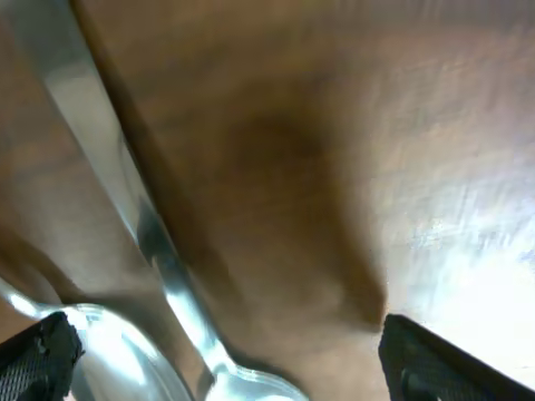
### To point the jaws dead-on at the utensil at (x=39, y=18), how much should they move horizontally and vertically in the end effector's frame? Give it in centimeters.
left by 4.6 cm / up by 7.5 cm

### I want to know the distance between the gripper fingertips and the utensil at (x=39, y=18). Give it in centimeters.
9.2 cm

